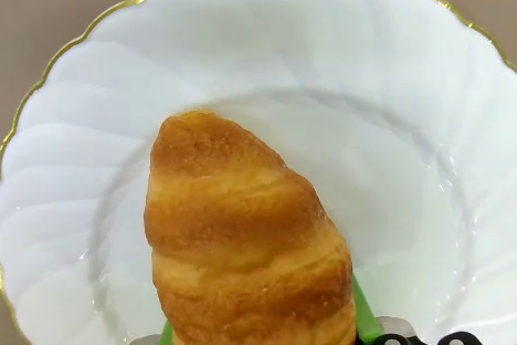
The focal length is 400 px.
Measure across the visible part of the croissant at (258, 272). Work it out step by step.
True size ≈ 5.6 cm
Edges: (157, 289), (350, 258)
Apparent size = √((350 - 157)² + (289 - 258)²) = 195 px
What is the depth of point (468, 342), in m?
0.097
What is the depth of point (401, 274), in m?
0.139
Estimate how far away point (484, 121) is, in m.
0.111
